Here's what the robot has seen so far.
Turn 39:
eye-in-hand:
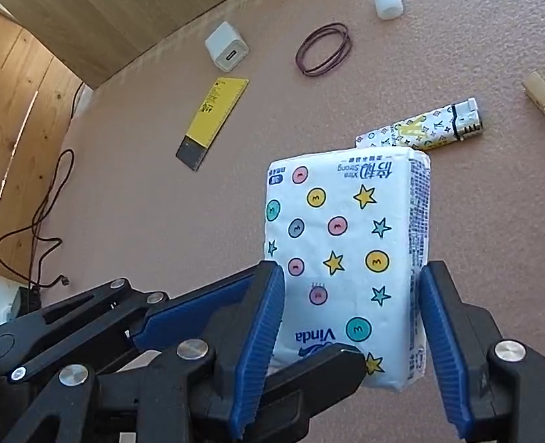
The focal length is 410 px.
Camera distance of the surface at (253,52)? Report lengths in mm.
383mm
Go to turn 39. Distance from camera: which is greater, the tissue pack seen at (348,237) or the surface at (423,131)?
the surface at (423,131)
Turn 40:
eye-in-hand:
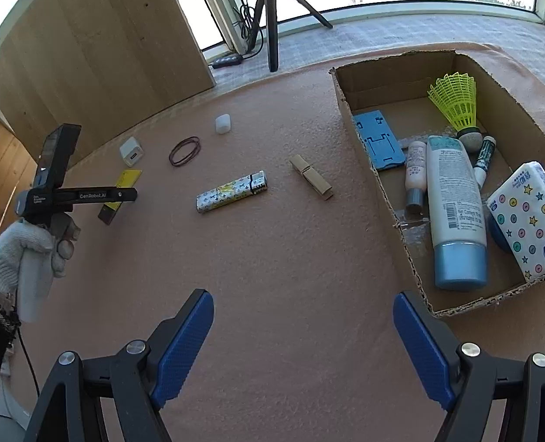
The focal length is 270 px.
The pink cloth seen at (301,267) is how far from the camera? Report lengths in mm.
229mm
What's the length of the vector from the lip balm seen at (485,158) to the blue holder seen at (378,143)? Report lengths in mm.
112mm
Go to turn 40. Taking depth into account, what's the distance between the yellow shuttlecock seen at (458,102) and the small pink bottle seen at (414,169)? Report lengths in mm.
95mm
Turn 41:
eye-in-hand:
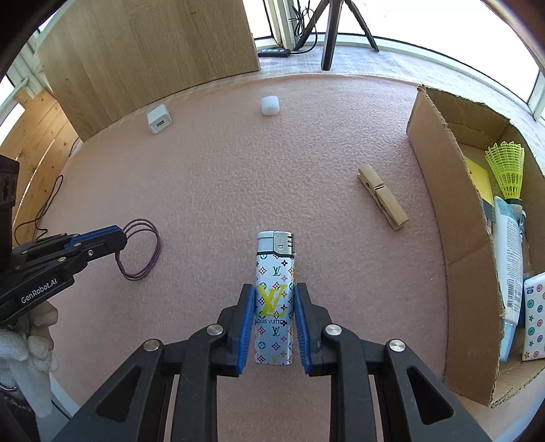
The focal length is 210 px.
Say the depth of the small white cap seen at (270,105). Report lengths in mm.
213mm
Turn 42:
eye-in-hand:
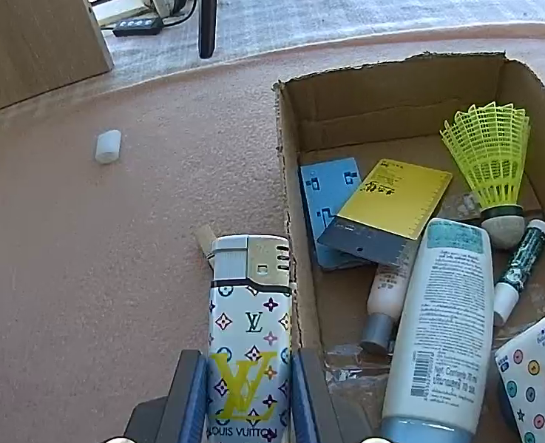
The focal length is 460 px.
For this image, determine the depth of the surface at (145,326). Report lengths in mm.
270mm
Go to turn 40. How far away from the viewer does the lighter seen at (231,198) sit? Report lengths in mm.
282mm
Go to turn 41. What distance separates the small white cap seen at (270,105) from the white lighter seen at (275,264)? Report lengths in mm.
193mm
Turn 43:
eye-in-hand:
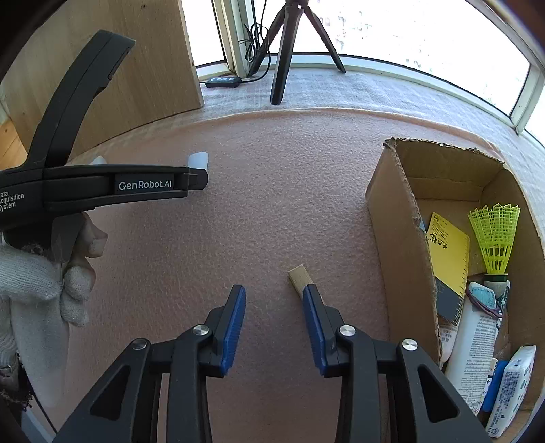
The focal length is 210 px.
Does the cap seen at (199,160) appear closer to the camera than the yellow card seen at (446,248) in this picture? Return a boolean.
false
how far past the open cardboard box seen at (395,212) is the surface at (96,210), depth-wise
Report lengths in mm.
89mm
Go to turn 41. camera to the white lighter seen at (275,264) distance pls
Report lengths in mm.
123mm
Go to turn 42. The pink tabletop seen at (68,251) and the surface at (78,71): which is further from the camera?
the surface at (78,71)
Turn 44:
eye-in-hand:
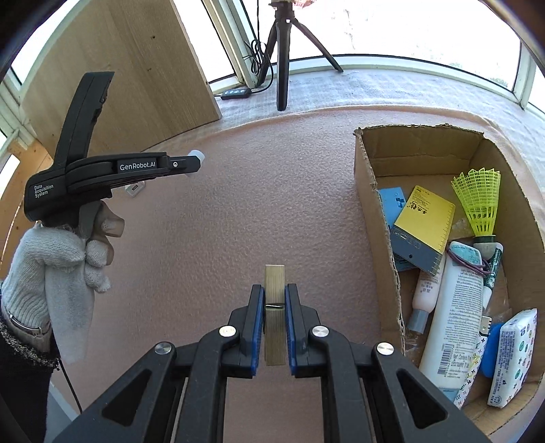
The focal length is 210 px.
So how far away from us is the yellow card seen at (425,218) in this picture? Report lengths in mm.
148mm
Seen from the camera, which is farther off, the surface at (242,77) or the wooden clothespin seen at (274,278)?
the surface at (242,77)
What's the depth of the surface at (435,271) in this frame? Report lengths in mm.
122mm
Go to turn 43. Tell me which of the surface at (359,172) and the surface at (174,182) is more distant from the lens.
the surface at (359,172)
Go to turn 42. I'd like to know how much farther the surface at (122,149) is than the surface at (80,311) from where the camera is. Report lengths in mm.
91mm
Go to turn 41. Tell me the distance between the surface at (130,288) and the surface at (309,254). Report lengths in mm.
177mm
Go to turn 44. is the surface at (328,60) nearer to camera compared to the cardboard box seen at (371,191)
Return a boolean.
false
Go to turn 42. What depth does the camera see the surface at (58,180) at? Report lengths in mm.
370mm
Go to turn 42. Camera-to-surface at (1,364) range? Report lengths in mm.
270mm
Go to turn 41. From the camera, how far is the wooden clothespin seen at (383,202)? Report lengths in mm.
146mm
